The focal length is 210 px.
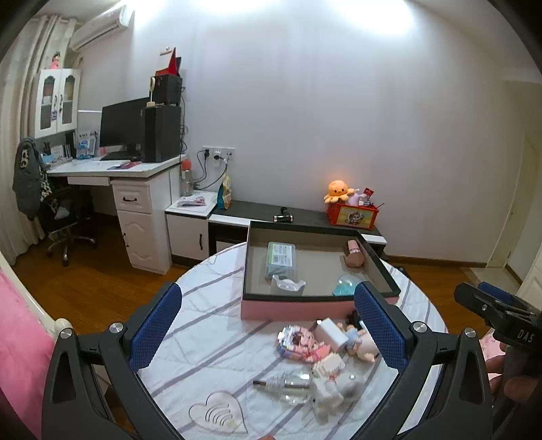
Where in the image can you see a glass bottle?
[288, 383]

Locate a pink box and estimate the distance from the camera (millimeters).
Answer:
(305, 306), 296 millimeters

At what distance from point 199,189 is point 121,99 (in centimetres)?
112.5

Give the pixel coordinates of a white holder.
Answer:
(288, 283)

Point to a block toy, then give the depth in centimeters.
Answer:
[298, 341], 25.8 centimeters

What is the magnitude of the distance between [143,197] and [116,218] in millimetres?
1117

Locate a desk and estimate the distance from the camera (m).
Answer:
(111, 174), 0.970 m

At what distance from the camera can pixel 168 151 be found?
122.7 centimetres

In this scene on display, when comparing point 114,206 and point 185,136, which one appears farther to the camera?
point 114,206

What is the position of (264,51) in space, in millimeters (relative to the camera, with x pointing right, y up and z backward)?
(-9, 1177, -1082)

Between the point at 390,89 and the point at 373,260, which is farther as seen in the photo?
the point at 390,89

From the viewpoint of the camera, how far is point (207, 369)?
0.705ft

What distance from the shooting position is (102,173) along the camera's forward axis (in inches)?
38.10

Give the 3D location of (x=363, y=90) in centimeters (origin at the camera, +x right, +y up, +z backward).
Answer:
(69.2, 93.8, -114.3)

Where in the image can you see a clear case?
(281, 259)

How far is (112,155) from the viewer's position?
4.263 ft

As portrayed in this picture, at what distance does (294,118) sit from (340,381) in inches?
56.16

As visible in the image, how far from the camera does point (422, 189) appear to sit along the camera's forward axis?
1401 millimetres

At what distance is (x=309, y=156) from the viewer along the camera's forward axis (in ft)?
4.59

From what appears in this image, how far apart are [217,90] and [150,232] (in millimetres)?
1053

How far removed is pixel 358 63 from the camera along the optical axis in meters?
1.05

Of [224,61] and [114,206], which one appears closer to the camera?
[224,61]

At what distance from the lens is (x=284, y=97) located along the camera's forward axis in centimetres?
122.8
